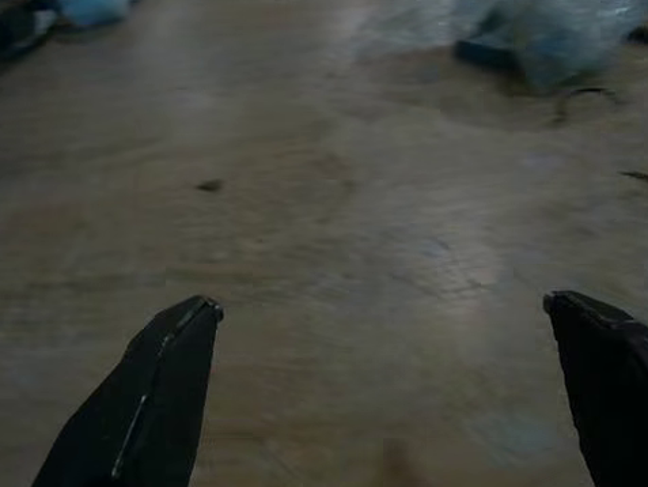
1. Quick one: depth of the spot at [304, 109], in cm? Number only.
31.5
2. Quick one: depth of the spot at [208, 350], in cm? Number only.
10.2
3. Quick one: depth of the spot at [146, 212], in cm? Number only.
24.9
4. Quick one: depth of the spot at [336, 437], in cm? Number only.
15.6
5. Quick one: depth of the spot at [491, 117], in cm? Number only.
28.9
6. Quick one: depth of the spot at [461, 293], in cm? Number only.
19.3
